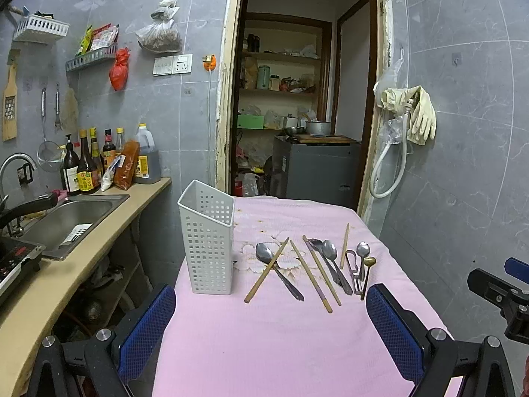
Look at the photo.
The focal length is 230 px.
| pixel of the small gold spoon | [368, 262] |
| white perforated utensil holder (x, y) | [207, 238] |
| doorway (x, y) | [297, 108] |
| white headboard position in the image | no white headboard in this image |
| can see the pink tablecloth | 1 |
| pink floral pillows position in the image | not visible |
